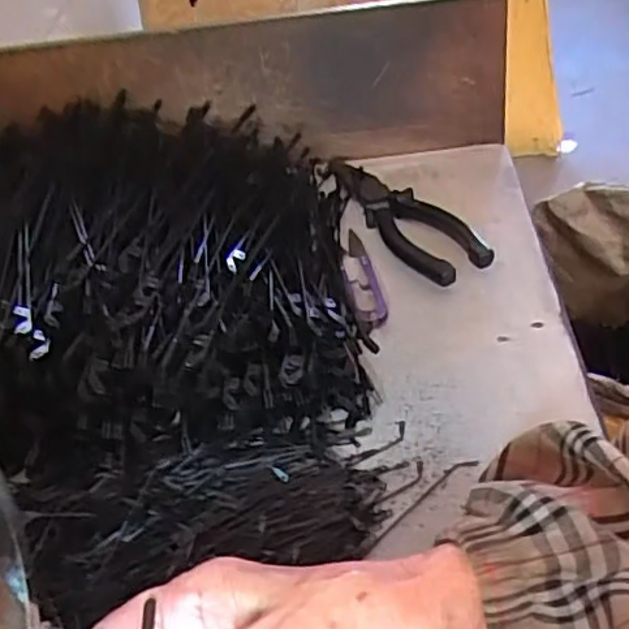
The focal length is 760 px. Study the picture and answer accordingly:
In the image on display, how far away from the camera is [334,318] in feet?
1.41

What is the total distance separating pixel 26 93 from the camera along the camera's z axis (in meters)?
0.59

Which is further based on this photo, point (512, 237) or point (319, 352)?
point (512, 237)

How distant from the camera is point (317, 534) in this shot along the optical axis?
35.3cm

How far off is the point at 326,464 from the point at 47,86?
379 mm

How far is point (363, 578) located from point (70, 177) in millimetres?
362

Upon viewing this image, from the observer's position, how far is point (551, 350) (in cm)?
42.3

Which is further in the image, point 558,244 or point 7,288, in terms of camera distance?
point 558,244

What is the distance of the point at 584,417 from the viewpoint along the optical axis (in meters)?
0.38

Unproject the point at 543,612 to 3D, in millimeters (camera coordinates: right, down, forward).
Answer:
(77, 100, 243)

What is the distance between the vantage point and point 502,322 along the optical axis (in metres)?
0.45

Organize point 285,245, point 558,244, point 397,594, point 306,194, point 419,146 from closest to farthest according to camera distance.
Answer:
point 397,594 < point 285,245 < point 306,194 < point 419,146 < point 558,244

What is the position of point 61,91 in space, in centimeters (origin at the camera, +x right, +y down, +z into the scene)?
(-18.6, -16.4, 59.7)

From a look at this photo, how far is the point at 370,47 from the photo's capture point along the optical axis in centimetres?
56.7

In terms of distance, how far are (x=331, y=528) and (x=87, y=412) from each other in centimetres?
14.0

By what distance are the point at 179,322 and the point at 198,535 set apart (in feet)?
0.37

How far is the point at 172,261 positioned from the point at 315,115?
0.700ft

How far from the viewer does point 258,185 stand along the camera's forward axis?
0.54 meters

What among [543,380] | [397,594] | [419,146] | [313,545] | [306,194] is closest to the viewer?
[397,594]

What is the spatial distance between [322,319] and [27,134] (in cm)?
28.4

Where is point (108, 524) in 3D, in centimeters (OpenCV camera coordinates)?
(-9.7, 10.0, 36.5)

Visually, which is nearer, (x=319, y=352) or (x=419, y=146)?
(x=319, y=352)

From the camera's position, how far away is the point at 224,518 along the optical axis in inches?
14.28
